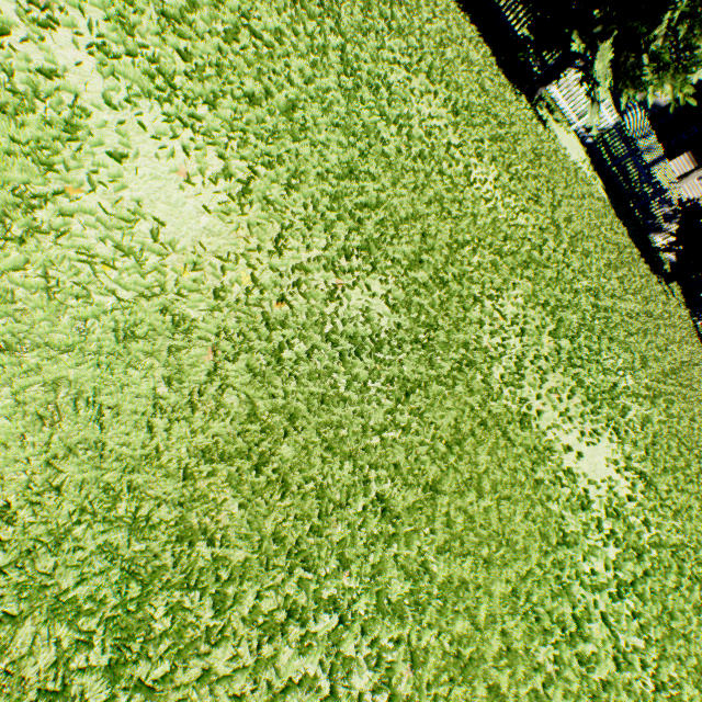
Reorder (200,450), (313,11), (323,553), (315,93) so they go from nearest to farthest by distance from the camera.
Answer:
1. (200,450)
2. (323,553)
3. (315,93)
4. (313,11)

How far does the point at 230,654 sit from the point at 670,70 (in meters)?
15.0

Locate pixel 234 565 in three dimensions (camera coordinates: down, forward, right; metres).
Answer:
(1.26, 2.06, -0.69)

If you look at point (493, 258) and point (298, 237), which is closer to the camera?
point (298, 237)

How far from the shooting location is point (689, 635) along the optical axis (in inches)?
195

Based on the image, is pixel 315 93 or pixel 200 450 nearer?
pixel 200 450

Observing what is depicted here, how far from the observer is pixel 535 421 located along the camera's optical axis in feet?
15.4

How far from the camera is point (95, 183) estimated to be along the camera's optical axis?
7.80ft

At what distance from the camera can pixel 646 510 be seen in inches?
228

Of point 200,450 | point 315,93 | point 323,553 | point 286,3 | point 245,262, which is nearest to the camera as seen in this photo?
point 200,450

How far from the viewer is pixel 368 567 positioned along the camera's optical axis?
2.50 m

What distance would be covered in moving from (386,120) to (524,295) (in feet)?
11.3

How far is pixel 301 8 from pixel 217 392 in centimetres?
533

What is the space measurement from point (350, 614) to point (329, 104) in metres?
5.21

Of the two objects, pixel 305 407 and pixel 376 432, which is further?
pixel 376 432

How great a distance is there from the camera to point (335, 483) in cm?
260

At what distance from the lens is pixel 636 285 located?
11164 millimetres

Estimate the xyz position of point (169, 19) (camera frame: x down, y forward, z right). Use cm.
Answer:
(-306, 323, -167)

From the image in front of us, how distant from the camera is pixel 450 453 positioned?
3471 mm

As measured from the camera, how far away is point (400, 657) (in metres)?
2.44

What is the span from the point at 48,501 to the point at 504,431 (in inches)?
160

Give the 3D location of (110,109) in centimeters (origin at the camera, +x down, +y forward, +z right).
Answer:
(-181, 262, -180)

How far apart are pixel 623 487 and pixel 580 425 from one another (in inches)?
47.0
